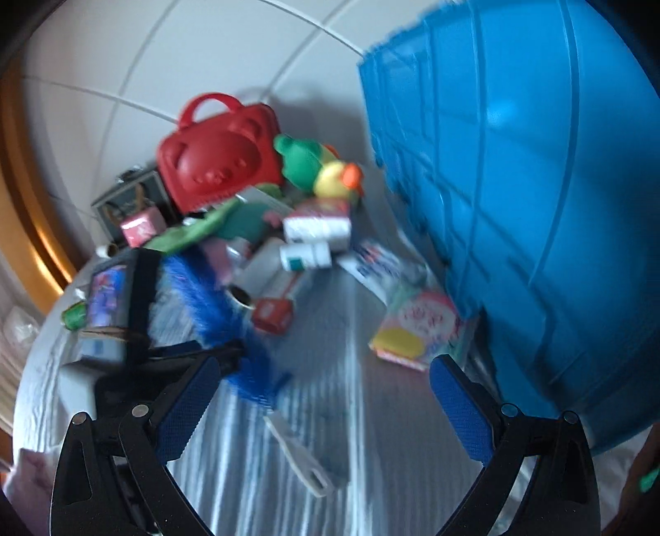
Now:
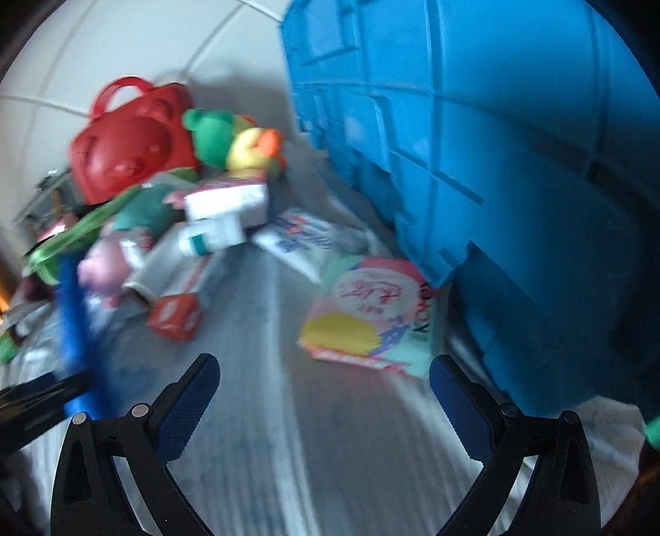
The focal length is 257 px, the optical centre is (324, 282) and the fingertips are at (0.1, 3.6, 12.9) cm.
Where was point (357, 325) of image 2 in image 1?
[411, 338]
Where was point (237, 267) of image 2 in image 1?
[324, 283]
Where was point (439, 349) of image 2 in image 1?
[462, 361]
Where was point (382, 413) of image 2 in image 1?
[420, 401]
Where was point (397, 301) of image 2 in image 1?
[439, 325]
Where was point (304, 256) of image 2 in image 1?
[378, 282]
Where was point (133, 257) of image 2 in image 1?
[236, 263]
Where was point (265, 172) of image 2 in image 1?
[347, 203]
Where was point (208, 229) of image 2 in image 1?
[303, 251]
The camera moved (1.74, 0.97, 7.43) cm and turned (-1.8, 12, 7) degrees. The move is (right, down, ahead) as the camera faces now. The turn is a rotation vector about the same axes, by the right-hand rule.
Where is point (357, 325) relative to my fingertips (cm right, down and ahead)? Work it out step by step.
Match in image 1: (411, 338)
Lens distortion: small
Corrected for the turn = (411, 338) rotated by (1.8, -12, -7) degrees = (359, 320)
Parallax in y = 320 − 325 = -5 px, too small to triangulate
Estimated depth ≈ 13.5 cm
Right of the camera = (x − centre x) × depth ÷ focal length = (357 − 324) × 13.5 ÷ 257 = 1.7 cm
Down from the camera = (y − centre y) × depth ÷ focal length = (325 − 282) × 13.5 ÷ 257 = 2.3 cm
Offset = (right, down, depth) − fingertips = (1.7, 2.3, 13.5) − (0.1, 3.6, 12.9) = (1.6, -1.3, 0.6) cm
Between the fingers? maybe
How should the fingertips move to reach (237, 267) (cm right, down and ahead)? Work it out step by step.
Match in image 1: (324, 283)
Lens distortion: too large to triangulate
Estimated depth ≈ 24.1 cm
Right of the camera ≈ -8.5 cm
Down from the camera ≈ -1.4 cm
Offset = (right, down, depth) − fingertips = (-8.5, -1.4, 24.1) − (0.1, 3.6, 12.9) = (-8.6, -5.0, 11.2) cm
Between the fingers? no
